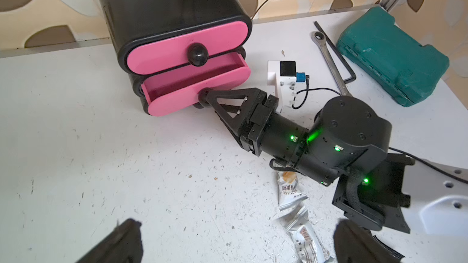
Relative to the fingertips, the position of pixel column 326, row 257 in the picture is lower.
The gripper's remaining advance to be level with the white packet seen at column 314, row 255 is 12.9 centimeters.
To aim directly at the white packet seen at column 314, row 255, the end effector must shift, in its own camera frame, down.
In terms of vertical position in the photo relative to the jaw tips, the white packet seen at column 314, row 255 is further down.
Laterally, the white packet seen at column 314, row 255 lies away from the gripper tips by 11.8 centimeters right.
